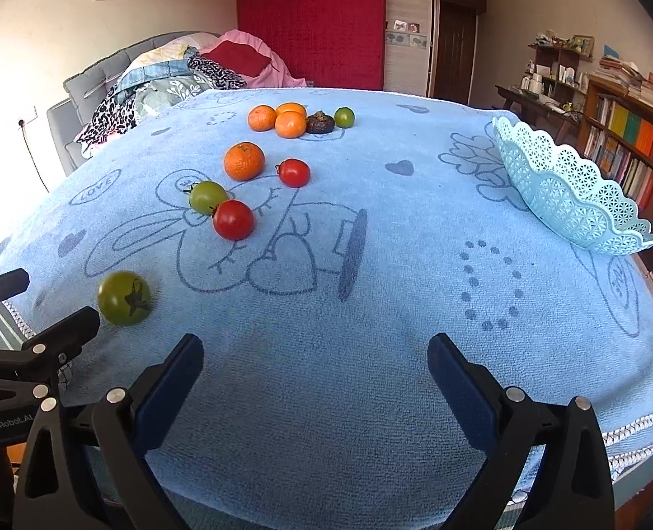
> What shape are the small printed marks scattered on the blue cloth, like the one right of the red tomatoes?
It is shaped like a heart.
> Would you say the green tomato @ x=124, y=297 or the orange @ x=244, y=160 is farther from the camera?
the orange
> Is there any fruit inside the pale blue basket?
No, the basket looks empty.
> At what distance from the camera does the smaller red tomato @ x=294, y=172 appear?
about 0.228 metres
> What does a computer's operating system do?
It manages the hardware and lets other programs run.
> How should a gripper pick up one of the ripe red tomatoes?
Gently, with a light squeeze
